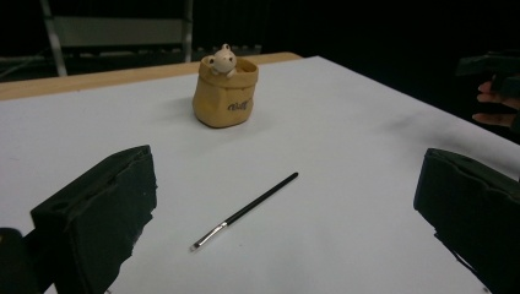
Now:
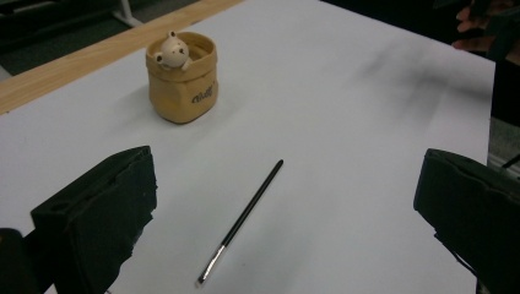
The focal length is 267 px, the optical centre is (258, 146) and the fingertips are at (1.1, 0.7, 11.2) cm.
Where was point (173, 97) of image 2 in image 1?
[213, 99]
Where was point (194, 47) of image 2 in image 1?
[240, 69]
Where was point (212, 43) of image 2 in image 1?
[256, 67]
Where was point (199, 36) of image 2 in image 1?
[247, 61]
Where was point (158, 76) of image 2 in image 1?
[206, 80]
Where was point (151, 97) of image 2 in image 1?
[194, 101]
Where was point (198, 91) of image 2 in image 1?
[235, 100]
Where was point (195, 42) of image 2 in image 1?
[242, 65]
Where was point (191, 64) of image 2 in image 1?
[236, 74]
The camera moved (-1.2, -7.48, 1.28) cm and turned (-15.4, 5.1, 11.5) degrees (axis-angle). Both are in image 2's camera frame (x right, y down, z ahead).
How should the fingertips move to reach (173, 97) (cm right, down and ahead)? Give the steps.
Match in image 1: (213, 99)
Lens distortion: small
With the camera's turn undone = (213, 99) rotated by (15.4, -5.1, -11.5) degrees = (166, 32)
Disparity in y = 32 - 97 = -65 px
Pixels from centre = 32 - 146 = -114 px
Depth = (focal length * move down - pixels from centre * move ahead) / disparity = (267 * (-7.48) - (-114) * 1.28) / (-65) = (-1997.16 - (-145.92)) / (-65) = -1851.24 / (-65) = 28.5 cm
Right of the camera = (x - centre x) * depth / focal length = (173 - 258) * 28.5 / 267 = -9.1 cm
Down from the camera = (y - centre y) * depth / focal length = (97 - 146) * 28.5 / 267 = -5.2 cm
Offset = (right, down, depth) - fingertips = (-9.1, -5.2, 28.5) - (1.1, 0.7, 11.2) = (-10.2, -5.9, 17.3) cm
Would closing now pinch that exact spot? no
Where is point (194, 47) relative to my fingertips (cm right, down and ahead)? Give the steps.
Match in image 1: (240, 69)
Lens distortion: small
With the camera's turn undone = (240, 69) rotated by (15.4, -5.1, -11.5) degrees = (187, -10)
Disparity in y = -10 - 47 = -57 px
Pixels from centre = -10 - 146 = -156 px
Depth = (focal length * move down - pixels from centre * move ahead) / disparity = (267 * (-7.48) - (-156) * 1.28) / (-57) = (-1997.16 - (-199.68)) / (-57) = -1797.48 / (-57) = 31.5 cm
Right of the camera ~ -7.7 cm
Down from the camera ~ -11.9 cm
Offset = (right, down, depth) - fingertips = (-7.7, -11.9, 31.5) - (1.1, 0.7, 11.2) = (-8.8, -12.6, 20.3) cm
Would closing now pinch that exact spot? no
